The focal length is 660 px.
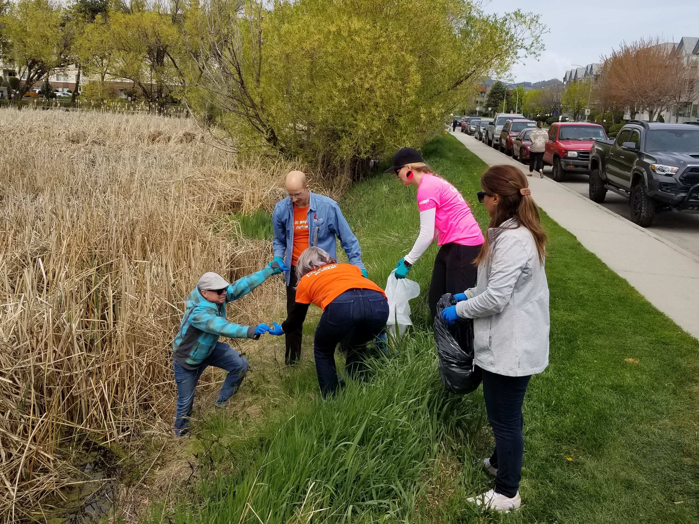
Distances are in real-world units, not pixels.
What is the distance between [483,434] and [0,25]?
51.0 meters

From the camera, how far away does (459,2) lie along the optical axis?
63.5 ft

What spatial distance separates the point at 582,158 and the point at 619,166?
628 centimetres

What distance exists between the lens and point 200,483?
373 cm

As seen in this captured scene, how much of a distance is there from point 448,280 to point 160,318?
9.01 ft

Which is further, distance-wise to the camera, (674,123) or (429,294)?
(674,123)

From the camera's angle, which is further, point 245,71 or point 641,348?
point 245,71

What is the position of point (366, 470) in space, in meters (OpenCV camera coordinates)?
(0.09, 1.12, 3.56)

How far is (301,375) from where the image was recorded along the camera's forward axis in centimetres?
510

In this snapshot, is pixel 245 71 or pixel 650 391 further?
pixel 245 71

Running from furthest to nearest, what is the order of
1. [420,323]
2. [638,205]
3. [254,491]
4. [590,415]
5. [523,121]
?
1. [523,121]
2. [638,205]
3. [420,323]
4. [590,415]
5. [254,491]

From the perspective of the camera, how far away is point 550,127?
2338 centimetres

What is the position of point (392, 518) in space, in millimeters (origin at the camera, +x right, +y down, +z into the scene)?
(222, 1321, 3407)

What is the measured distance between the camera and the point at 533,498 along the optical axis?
385cm

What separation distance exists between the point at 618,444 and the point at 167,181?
8.47m

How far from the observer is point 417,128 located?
54.0 ft

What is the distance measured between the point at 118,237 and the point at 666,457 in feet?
18.3

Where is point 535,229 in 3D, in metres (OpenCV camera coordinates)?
(0.93, -0.16, 3.29)

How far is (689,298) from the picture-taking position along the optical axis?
301 inches

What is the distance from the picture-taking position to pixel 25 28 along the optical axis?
43.9 meters

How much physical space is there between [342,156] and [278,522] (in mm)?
13141

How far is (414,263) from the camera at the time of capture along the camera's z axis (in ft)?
24.9

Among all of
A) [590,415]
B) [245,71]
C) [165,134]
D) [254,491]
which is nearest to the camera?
[254,491]
